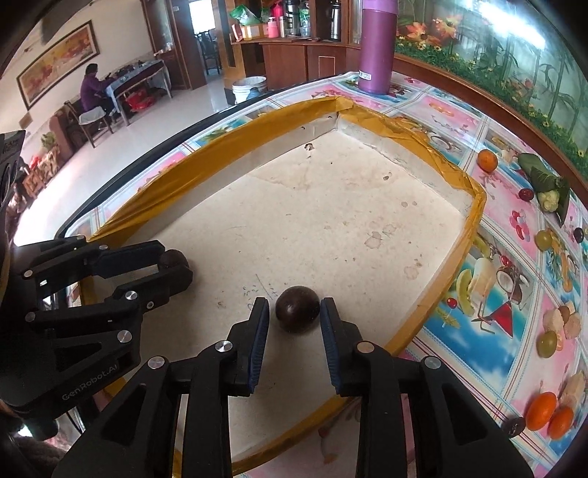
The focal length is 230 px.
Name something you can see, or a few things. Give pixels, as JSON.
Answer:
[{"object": "patterned counter", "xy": [522, 279]}]

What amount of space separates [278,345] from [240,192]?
0.425ft

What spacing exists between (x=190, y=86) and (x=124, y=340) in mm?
3935

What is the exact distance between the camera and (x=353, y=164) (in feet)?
0.667

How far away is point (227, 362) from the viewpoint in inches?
2.75

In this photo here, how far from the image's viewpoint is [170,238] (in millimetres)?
170

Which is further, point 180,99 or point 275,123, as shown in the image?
point 180,99

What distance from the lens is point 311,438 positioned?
94 mm

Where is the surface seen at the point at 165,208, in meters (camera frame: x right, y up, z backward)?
(-0.105, 0.031, -0.165)

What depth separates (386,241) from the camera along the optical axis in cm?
15.9

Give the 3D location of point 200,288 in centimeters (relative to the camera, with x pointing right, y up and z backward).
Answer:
(-6.3, -3.0, -14.6)

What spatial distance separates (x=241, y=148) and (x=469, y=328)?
0.235 metres

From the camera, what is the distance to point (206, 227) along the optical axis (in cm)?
17.4

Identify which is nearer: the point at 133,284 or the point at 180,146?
the point at 133,284

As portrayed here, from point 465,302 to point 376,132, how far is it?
0.579 feet

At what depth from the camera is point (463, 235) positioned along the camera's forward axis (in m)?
0.131

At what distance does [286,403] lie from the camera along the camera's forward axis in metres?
0.105

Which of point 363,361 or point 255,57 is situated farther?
point 255,57
